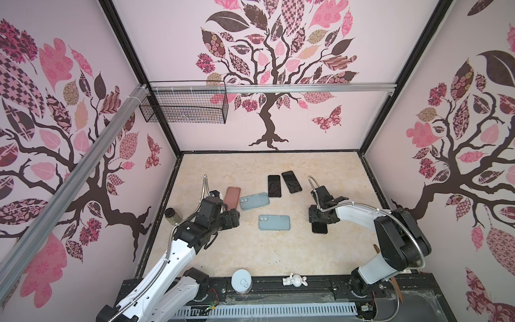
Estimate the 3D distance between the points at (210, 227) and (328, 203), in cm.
41.2
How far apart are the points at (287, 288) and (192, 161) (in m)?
0.86
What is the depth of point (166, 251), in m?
0.49
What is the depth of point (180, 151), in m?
1.26
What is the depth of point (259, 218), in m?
0.95
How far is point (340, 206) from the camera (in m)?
0.65
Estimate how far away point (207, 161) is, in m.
1.19
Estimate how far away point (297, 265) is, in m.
0.81
